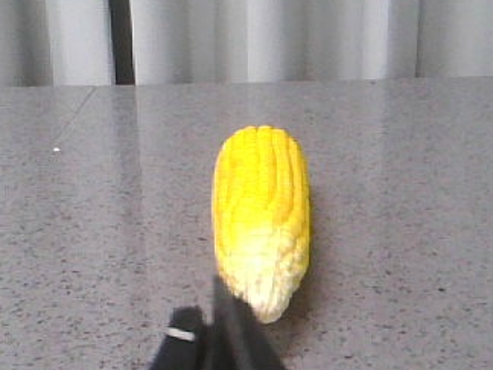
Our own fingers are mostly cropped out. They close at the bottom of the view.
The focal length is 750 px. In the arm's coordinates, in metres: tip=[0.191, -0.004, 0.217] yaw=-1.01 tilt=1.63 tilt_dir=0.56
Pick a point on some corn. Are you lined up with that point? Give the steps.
Corn: pixel (263, 216)
Spot straight below the gripper: below the picture
Error right in the picture ≈ 0.018 m
Error up in the picture ≈ 0.205 m
Picture right, in the arm's axes = (cos(yaw), sin(yaw)) = (cos(-1.01), sin(-1.01)) = (0.532, -0.847)
Picture up, in the arm's axes = (-sin(yaw), cos(yaw)) = (0.847, 0.532)
Move = error right × picture right + error up × picture up = 0.018 × (0.532, -0.847) + 0.205 × (0.847, 0.532) = (0.183, 0.094) m
New position = tip + move = (0.191, -0.004) + (0.183, 0.094) = (0.374, 0.090) m
Length of the move = √(0.183² + 0.094²) = 0.206 m
Lined up (within 0.02 m)? 0.206 ≥ 0.02, so no
